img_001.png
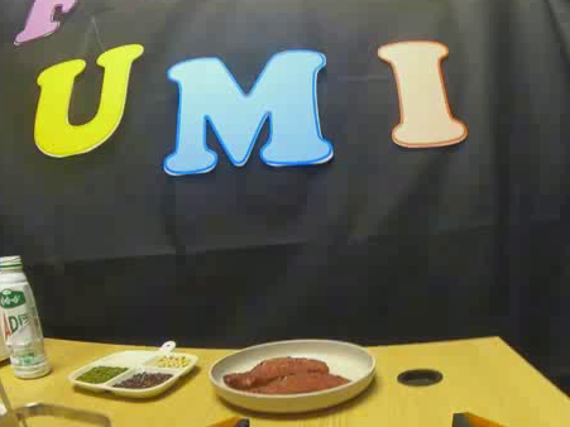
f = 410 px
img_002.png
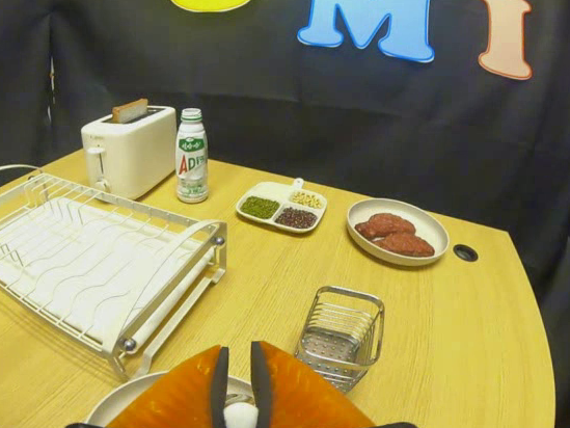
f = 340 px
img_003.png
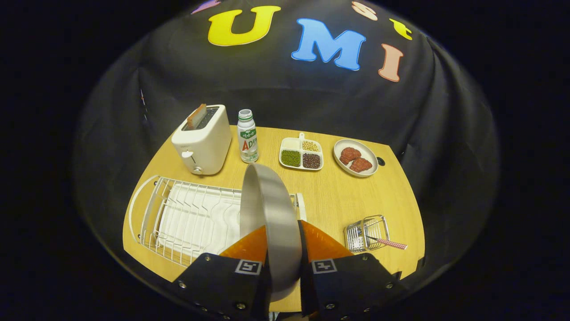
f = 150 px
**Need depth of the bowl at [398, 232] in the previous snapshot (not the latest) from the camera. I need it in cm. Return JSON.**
{"answer_cm": 61.4}

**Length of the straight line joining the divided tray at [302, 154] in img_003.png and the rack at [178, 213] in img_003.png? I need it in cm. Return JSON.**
{"answer_cm": 47.4}

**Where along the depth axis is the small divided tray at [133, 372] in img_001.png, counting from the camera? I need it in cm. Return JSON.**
{"answer_cm": 49.4}

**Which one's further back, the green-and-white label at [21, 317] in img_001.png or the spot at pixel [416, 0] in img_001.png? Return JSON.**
{"answer": "spot at pixel [416, 0] in img_001.png"}

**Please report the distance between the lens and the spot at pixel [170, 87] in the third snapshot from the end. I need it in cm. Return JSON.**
{"answer_cm": 87.4}

